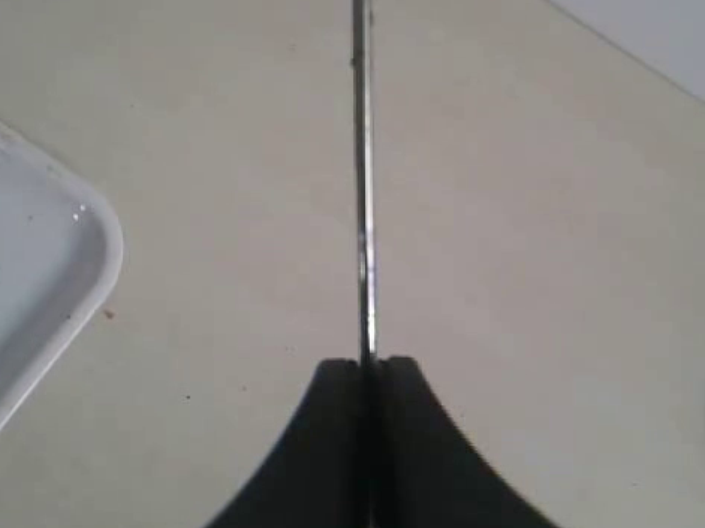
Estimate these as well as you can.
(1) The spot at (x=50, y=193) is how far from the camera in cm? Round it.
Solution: The camera is 28 centimetres from the spot at (x=50, y=193).
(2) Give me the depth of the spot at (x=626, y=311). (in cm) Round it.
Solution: 34 centimetres, roughly.
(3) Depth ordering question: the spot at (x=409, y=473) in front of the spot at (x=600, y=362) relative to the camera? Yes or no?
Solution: Yes.
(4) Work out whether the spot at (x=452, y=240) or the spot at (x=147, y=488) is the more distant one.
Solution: The spot at (x=452, y=240) is deeper.
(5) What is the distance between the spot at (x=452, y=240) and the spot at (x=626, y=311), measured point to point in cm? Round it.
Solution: That's roughly 9 centimetres.
